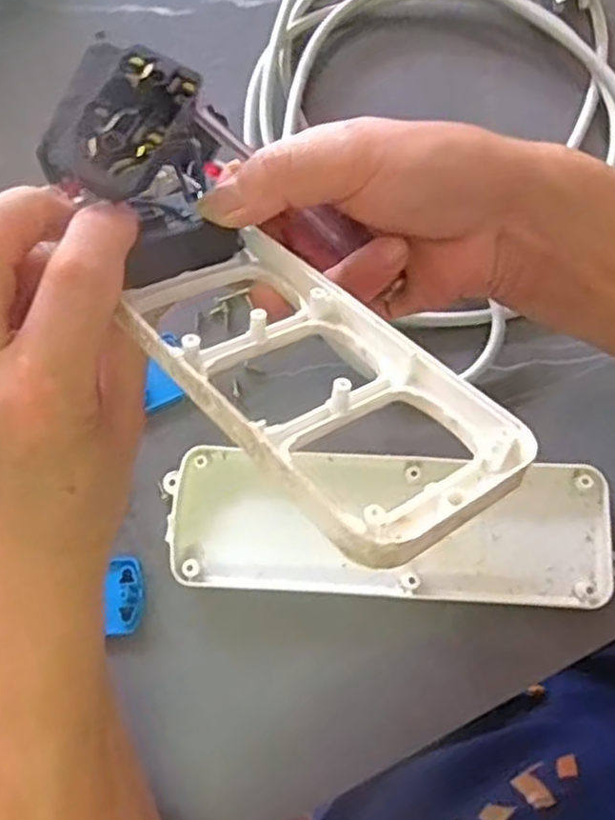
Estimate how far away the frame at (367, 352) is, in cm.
22.8
